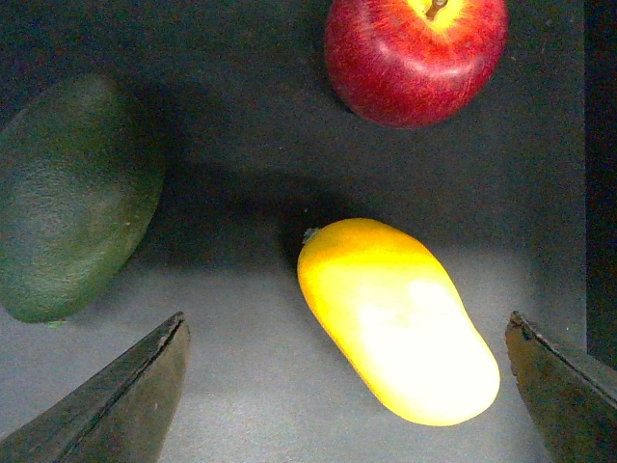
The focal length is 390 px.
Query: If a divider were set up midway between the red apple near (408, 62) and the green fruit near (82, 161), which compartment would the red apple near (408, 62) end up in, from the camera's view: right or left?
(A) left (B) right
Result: B
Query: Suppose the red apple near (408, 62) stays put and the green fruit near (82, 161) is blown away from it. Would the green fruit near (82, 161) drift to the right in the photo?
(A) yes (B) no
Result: B
